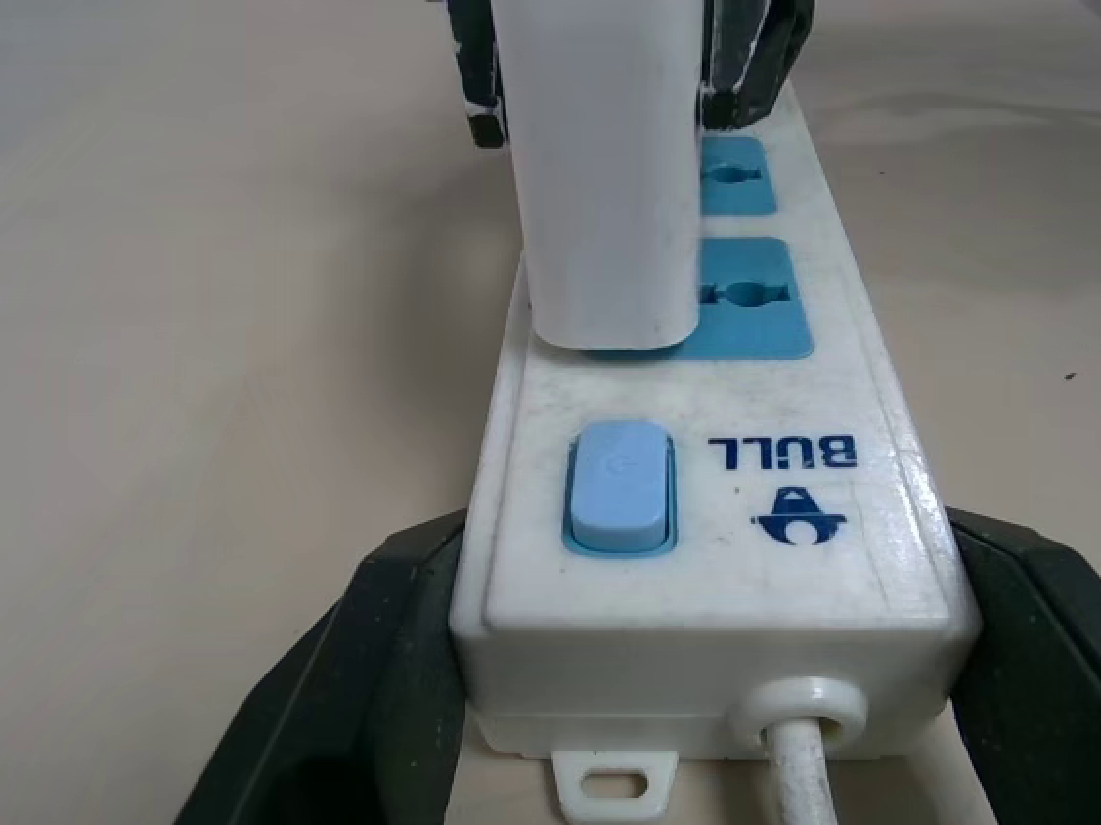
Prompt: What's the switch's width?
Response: It measures about 1.1cm.

